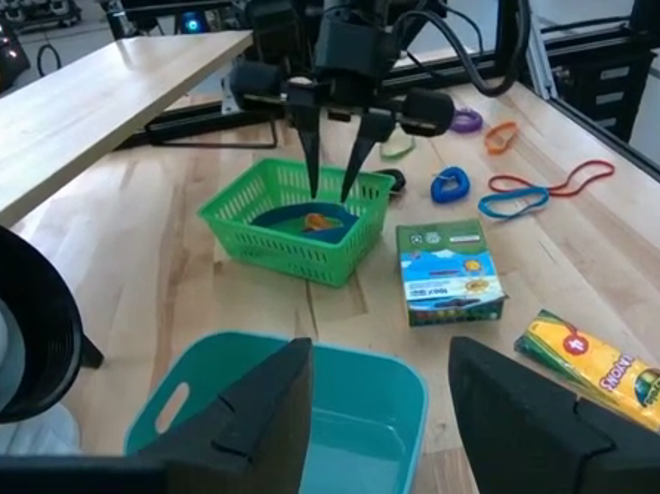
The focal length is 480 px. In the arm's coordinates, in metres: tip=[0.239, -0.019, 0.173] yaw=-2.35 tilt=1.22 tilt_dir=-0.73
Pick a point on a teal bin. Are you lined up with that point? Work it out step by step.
Teal bin: pixel (370, 392)
Where the gripper would land, going straight down: below the image
Offset right in the image ~ -0.014 m
Offset up in the image ~ 0.103 m
Image right, in the arm's axes = (cos(yaw), sin(yaw)) = (cos(-2.35), sin(-2.35)) = (-0.703, -0.711)
Image up, in the arm's axes = (-sin(yaw), cos(yaw)) = (0.711, -0.703)
Move = offset right * image right + offset up * image up = -0.014 * (-0.703, -0.711) + 0.103 * (0.711, -0.703) = (0.083, -0.062) m
Goal = tip + move = (0.239, -0.019) + (0.083, -0.062) = (0.322, -0.081) m
Distance to move = sqrt(0.083**2 + (-0.062)**2) = 0.104 m
Lined up (within 0.02 m)? 0.104 >= 0.02, so no
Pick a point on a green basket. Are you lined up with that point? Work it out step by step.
Green basket: pixel (271, 187)
Where the gripper would land, going straight down: below the image
Offset right in the image ~ -0.106 m
Offset up in the image ~ 0.370 m
Image right, in the arm's axes = (cos(yaw), sin(yaw)) = (cos(-2.35), sin(-2.35)) = (-0.703, -0.711)
Image up, in the arm's axes = (-sin(yaw), cos(yaw)) = (0.711, -0.703)
Move = offset right * image right + offset up * image up = -0.106 * (-0.703, -0.711) + 0.370 * (0.711, -0.703) = (0.338, -0.185) m
Goal = tip + move = (0.239, -0.019) + (0.338, -0.185) = (0.577, -0.204) m
Distance to move = sqrt(0.338**2 + (-0.185)**2) = 0.385 m
Lined up (within 0.02 m)? 0.385 >= 0.02, so no
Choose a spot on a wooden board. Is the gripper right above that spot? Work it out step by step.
Wooden board: pixel (12, 153)
Where the gripper would land, going straight down: below the image
Offset right in the image ~ -0.273 m
Offset up in the image ~ 0.266 m
Image right, in the arm's axes = (cos(yaw), sin(yaw)) = (cos(-2.35), sin(-2.35)) = (-0.703, -0.711)
Image up, in the arm's axes = (-sin(yaw), cos(yaw)) = (0.711, -0.703)
Move = offset right * image right + offset up * image up = -0.273 * (-0.703, -0.711) + 0.266 * (0.711, -0.703) = (0.381, 0.007) m
Goal = tip + move = (0.239, -0.019) + (0.381, 0.007) = (0.620, -0.012) m
Distance to move = sqrt(0.381**2 + 0.007**2) = 0.381 m
Lined up (within 0.02 m)? 0.381 >= 0.02, so no
